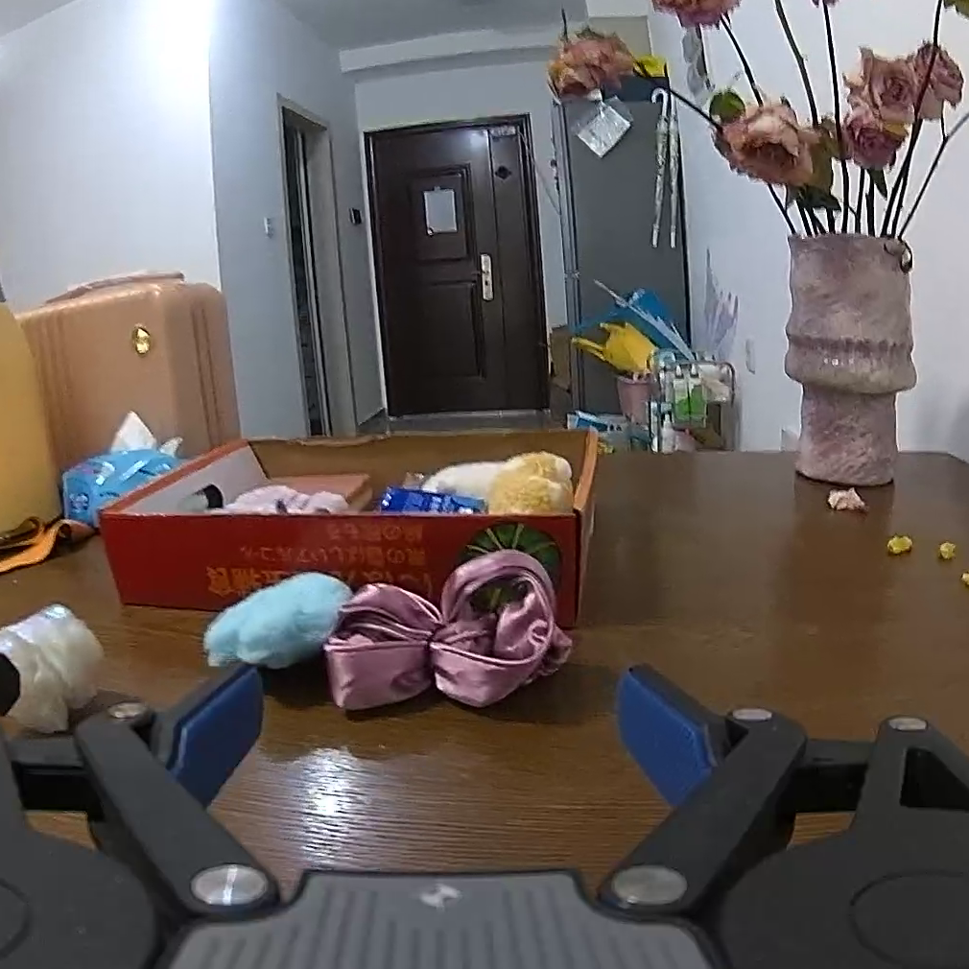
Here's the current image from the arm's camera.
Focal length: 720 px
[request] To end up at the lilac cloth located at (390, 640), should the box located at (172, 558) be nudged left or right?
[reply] right
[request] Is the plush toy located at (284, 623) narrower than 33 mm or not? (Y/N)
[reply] N
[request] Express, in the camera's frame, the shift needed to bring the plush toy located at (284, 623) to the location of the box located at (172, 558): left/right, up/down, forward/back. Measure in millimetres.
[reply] 101 left, then 24 up, then 103 forward
